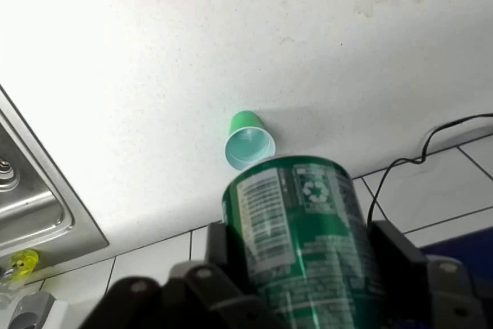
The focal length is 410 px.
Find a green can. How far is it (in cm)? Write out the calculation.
Pixel: (294, 217)
Opposite edges: (247, 271), (366, 232)
Size in pixels = sqrt((366 - 247)^2 + (271 - 232)^2) = 125 px
Real size: about 4.4 cm
Distance = focal length * real size / size in pixels = 410 * 4.4 / 125 = 14.4 cm
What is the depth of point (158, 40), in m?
0.740
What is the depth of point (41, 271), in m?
1.037
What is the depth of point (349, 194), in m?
0.154
